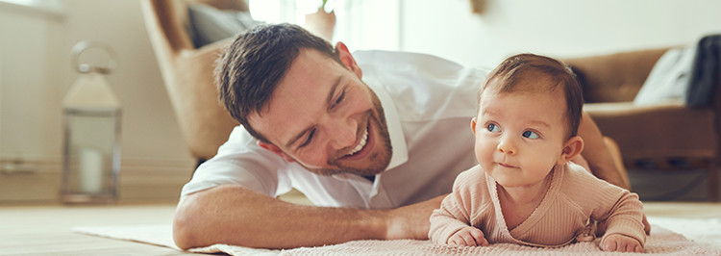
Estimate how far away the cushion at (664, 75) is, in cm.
292.8
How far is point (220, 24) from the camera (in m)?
2.51
